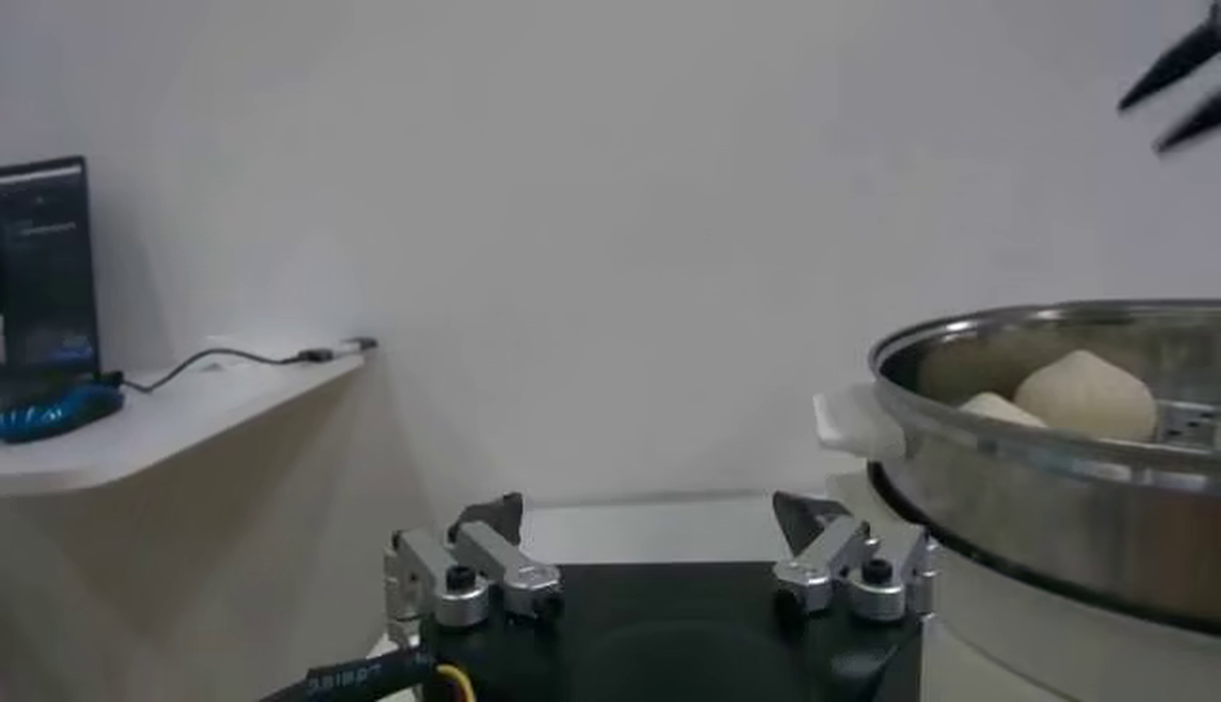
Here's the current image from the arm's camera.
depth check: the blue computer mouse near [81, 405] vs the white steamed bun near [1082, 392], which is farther The blue computer mouse.
